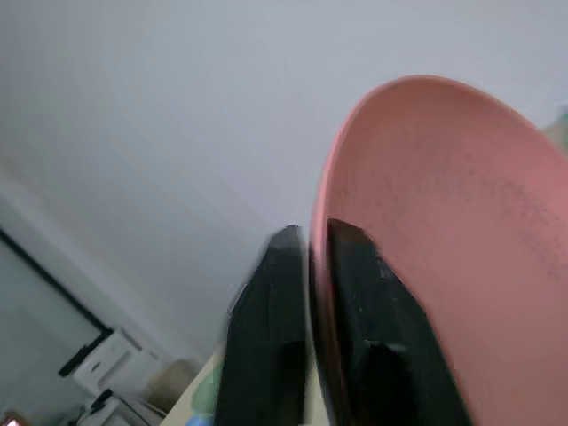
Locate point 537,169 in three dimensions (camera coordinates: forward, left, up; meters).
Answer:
(0.183, -0.136, 0.023)

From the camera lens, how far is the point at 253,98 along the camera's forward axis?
77.5cm

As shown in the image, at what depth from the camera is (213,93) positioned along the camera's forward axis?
0.801 metres

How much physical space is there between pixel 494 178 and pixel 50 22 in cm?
110.9

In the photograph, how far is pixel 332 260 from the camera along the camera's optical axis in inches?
3.03

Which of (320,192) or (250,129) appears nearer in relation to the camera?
(320,192)

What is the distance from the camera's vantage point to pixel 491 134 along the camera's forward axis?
0.176m

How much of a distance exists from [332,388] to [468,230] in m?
0.111

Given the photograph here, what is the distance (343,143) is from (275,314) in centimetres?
5.9

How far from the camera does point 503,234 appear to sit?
0.160 m

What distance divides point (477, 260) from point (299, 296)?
11.1cm

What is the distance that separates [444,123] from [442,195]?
0.036 m

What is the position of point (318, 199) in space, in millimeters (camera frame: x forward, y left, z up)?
(89, -10, 3)

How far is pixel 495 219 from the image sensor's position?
0.162 m

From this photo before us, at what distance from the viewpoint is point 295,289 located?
67 mm

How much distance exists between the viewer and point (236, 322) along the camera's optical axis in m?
0.061

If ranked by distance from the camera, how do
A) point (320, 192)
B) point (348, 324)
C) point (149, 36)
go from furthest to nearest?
point (149, 36)
point (320, 192)
point (348, 324)

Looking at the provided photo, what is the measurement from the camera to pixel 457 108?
16.4 centimetres

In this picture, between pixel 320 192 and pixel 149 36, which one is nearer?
pixel 320 192

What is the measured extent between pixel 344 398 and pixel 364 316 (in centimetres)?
1.6

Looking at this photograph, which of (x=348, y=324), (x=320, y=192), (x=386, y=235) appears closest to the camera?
(x=348, y=324)

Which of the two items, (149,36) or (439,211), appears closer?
(439,211)

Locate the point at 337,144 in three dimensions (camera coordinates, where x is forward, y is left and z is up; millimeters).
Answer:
(101, -17, 20)
